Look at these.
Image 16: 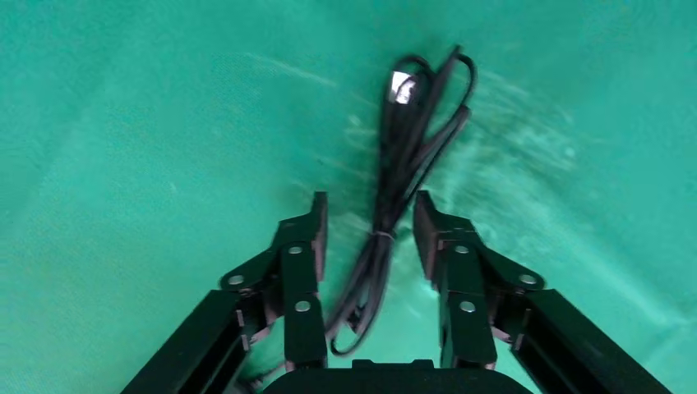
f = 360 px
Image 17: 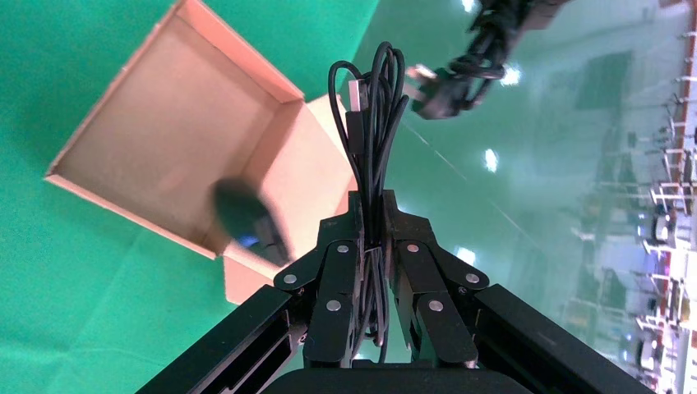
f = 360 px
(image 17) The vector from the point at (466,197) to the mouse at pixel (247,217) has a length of 178.9 centimetres.
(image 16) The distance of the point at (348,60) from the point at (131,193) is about 12.0 centimetres.
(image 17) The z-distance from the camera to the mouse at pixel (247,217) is 42.7 centimetres.
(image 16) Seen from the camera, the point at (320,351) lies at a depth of 8.0 centimetres.
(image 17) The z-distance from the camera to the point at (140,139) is 39.5 centimetres.
